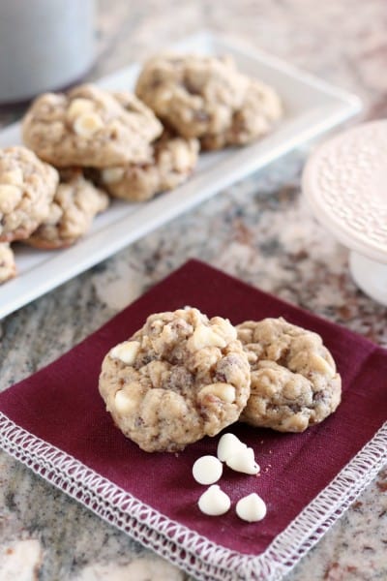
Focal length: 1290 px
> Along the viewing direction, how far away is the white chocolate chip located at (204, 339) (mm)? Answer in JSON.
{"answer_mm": 518}
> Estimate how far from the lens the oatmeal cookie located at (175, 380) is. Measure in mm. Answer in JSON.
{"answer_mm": 516}
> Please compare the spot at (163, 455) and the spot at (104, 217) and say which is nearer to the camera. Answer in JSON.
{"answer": "spot at (163, 455)"}
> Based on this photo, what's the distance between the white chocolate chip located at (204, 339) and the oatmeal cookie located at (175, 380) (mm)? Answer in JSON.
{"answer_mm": 20}
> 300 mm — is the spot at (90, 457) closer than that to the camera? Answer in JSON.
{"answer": false}
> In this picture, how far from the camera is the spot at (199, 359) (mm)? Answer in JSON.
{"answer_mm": 513}
